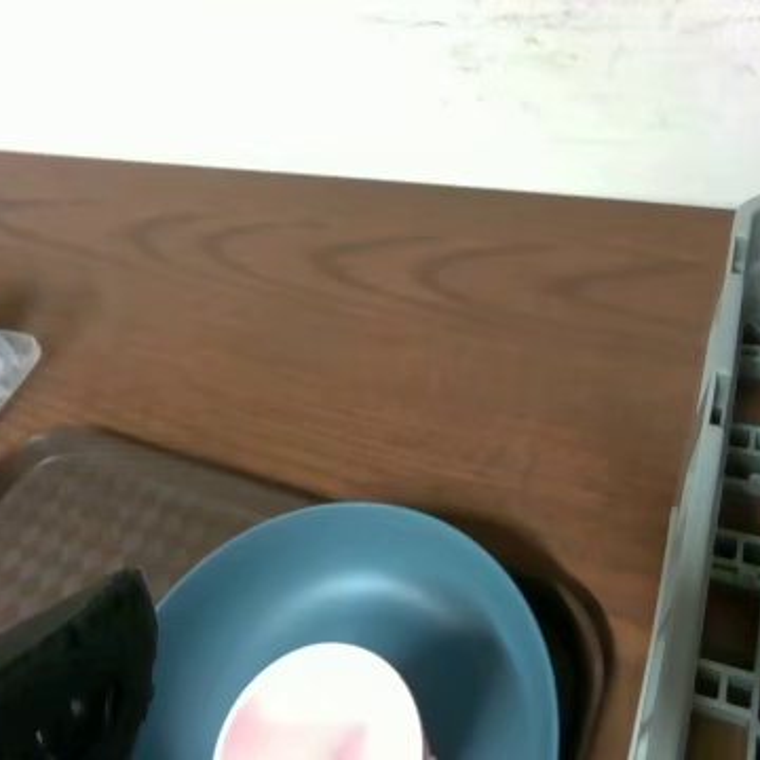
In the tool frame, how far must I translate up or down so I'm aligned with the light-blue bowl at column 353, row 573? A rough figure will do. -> down: 17 centimeters
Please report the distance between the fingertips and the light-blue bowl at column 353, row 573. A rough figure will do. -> 27 centimeters
